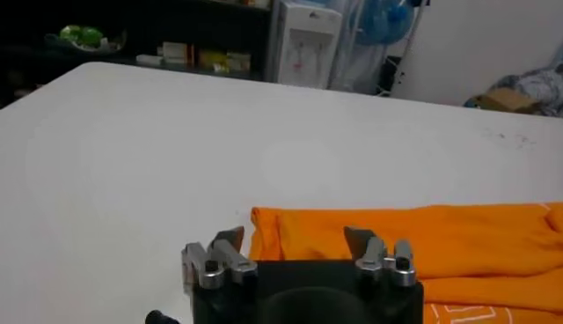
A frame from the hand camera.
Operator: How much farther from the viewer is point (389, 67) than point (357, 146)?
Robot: 1.45 m
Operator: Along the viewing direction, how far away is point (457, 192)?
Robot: 0.39 m
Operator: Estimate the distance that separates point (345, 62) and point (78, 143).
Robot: 1.90 m
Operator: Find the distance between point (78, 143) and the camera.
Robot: 0.35 m
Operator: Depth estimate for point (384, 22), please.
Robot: 1.47 m
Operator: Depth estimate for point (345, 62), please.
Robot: 2.00 m
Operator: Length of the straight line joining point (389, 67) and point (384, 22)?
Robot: 0.48 m
